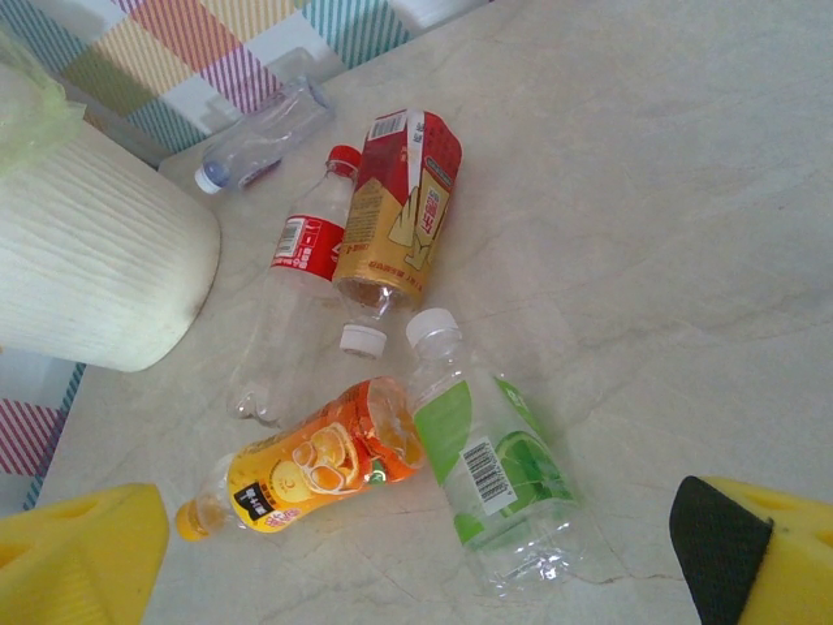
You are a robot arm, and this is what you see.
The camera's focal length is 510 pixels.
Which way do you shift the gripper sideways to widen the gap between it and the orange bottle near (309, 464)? right
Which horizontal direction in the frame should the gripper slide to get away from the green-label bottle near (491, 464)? left
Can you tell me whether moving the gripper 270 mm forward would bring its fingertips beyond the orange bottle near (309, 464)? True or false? True.
